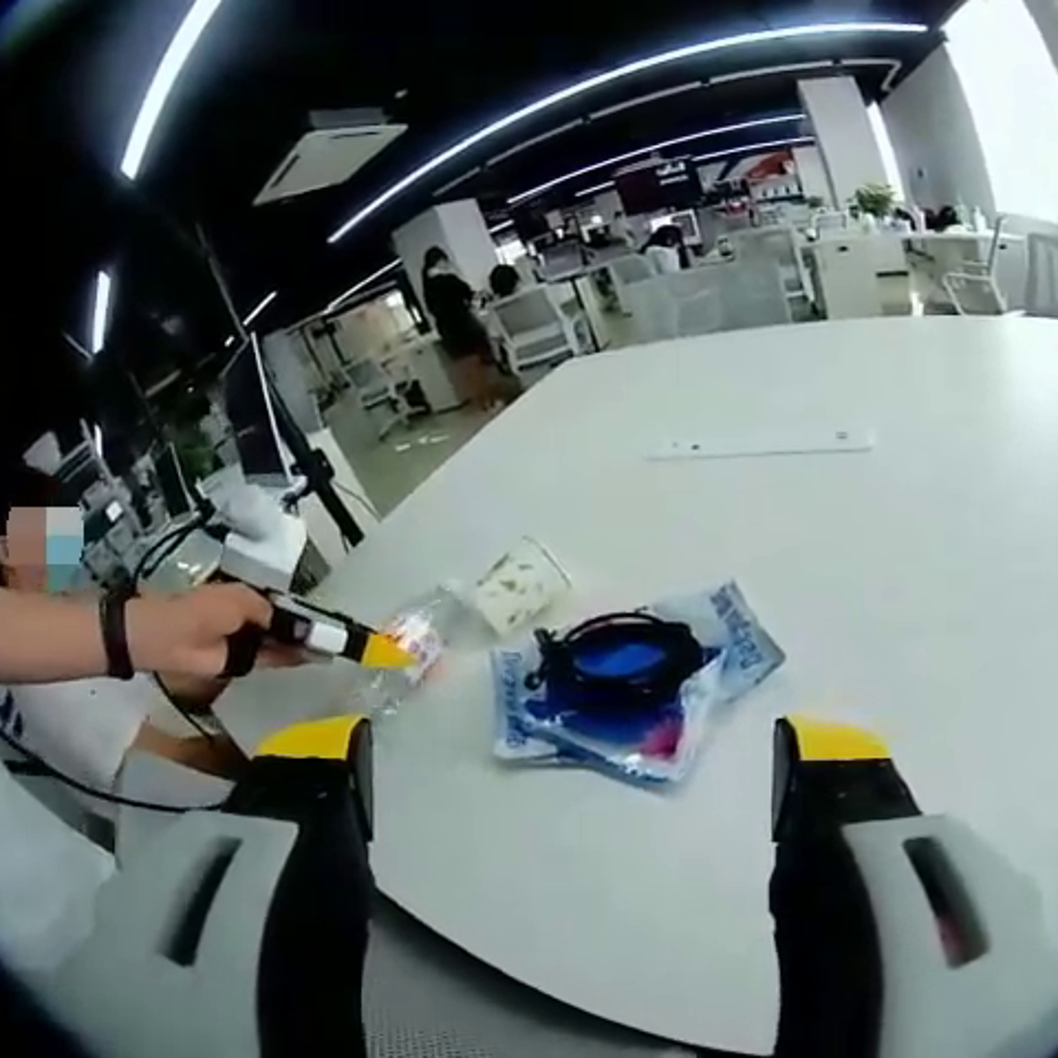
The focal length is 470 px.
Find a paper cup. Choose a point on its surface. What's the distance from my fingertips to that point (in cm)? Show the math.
Where the fingertips would meet: pixel (601, 704), depth: about 12.8 cm
Paper cup: pixel (525, 583), depth: about 41.1 cm
Ahead = object depth - fingertip depth = 41.1 - 12.8 = 28.3 cm
Right of the fingertips: about -4.4 cm
Down from the fingertips: about 0.6 cm
Total distance = sqrt(ahead^2 + right^2 + down^2) = sqrt(28.3^2 + (-4.4)^2 + 0.6^2) = 28.6 cm
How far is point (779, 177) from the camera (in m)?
4.253
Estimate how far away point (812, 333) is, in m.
0.852
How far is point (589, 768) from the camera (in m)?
0.284
